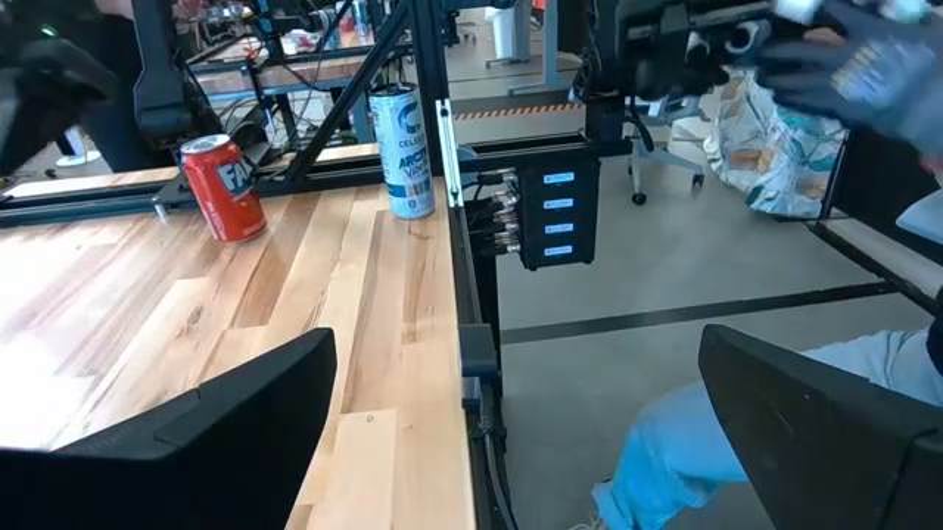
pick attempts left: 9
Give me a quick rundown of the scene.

A light wood tabletop with a couple of drinks on it sits inside a black metal frame, with dark gripper fingers in the foreground. To the right there's a grey floor, a black box with cables plugged in, and part of a person in light blue jeans. More benches and equipment are in the background.

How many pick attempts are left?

There are 9 pick attempts left.

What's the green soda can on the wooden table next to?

No green one, the shorter can is red; it's near a black metal frame.

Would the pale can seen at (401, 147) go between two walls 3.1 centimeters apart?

no

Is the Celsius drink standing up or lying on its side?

Standing upright

